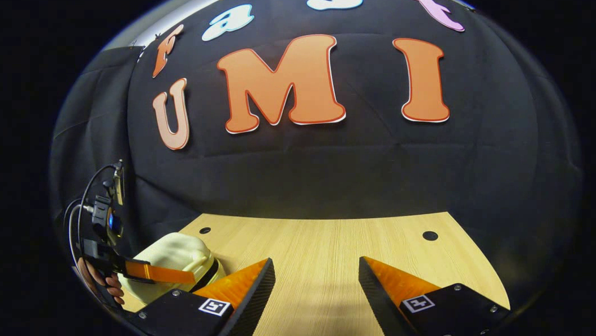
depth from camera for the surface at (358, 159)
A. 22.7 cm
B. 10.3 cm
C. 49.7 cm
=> C. 49.7 cm
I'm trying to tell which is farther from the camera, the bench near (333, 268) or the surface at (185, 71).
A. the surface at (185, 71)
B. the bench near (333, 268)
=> A. the surface at (185, 71)
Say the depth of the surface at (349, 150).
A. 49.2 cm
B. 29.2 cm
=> A. 49.2 cm
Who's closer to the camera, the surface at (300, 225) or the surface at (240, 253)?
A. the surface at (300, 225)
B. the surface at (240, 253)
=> B. the surface at (240, 253)
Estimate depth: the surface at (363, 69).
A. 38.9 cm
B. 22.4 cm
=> A. 38.9 cm
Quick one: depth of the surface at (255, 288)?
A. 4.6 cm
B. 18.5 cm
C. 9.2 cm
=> C. 9.2 cm
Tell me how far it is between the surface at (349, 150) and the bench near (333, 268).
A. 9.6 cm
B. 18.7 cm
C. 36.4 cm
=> C. 36.4 cm
